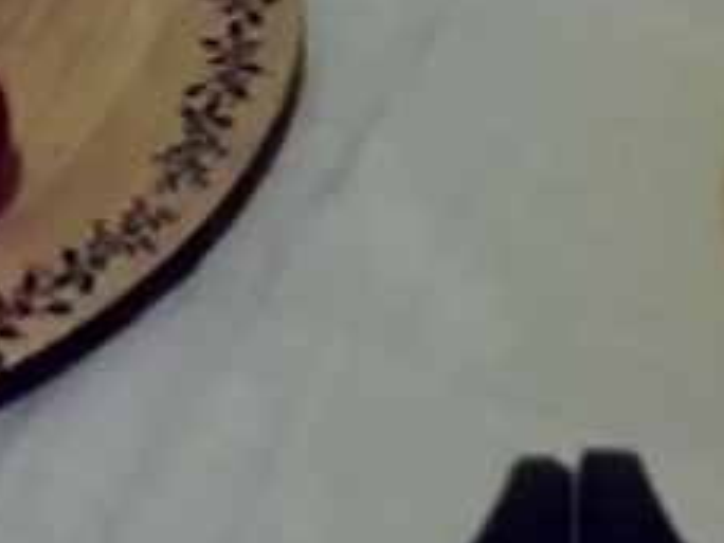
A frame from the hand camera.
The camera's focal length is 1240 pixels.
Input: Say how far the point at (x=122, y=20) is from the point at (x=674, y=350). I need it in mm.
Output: about 209 millimeters
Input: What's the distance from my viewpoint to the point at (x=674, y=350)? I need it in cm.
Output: about 32.6 centimeters
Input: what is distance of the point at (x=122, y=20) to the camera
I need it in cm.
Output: about 40.1 centimeters
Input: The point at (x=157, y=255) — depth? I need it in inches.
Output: about 12.9 inches
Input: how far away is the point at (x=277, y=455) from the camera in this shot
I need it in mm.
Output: about 302 millimeters
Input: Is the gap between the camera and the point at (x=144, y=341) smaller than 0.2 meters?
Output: no
